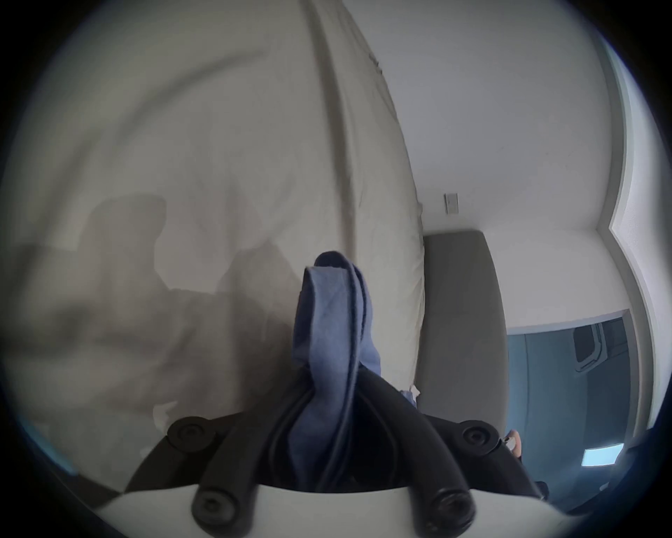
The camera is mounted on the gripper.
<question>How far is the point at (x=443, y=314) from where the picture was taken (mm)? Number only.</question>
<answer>1022</answer>
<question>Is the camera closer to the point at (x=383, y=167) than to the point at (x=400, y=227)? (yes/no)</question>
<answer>Yes.</answer>
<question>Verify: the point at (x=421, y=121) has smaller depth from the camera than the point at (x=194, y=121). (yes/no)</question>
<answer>No.</answer>
